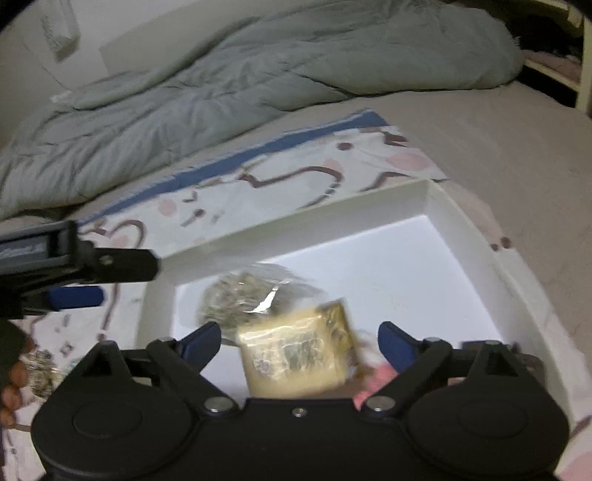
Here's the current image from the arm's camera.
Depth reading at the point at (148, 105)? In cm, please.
roughly 59.1 cm

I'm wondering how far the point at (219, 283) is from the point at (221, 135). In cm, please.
roughly 43.7 cm

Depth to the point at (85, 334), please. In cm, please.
roughly 27.7 cm

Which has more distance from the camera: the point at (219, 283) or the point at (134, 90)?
the point at (134, 90)

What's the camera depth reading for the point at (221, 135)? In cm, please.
roughly 55.6 cm

